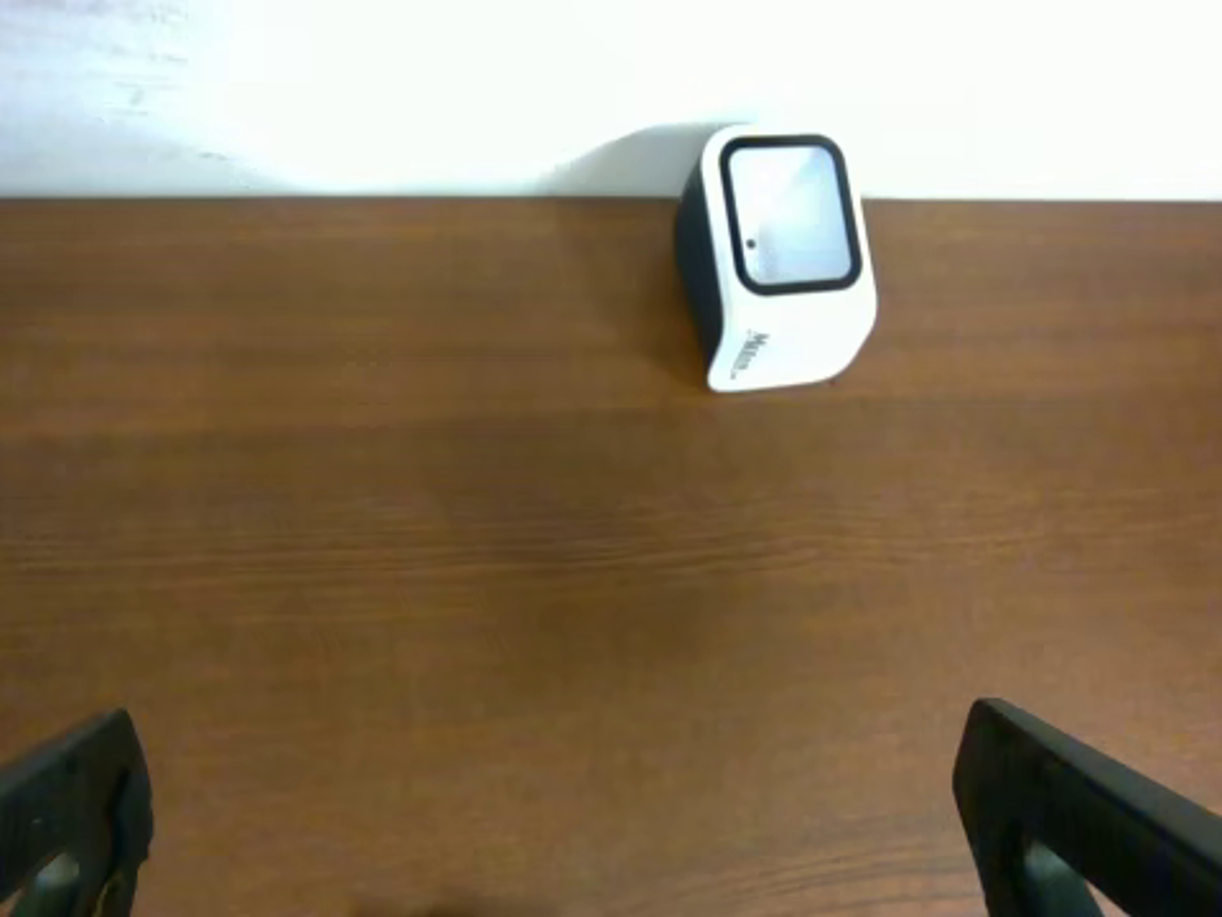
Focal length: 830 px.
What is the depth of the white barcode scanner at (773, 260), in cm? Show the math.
Real size ≈ 14.6 cm
Edges: (748, 126), (797, 384)
Size in pixels = sqrt((797 - 748)^2 + (384 - 126)^2) = 263 px
Depth = focal length * real size / size in pixels = 830 * 14.6 / 263 = 46.1 cm
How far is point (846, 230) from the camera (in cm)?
45.2
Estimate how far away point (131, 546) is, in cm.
39.5
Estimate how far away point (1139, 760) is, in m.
0.43
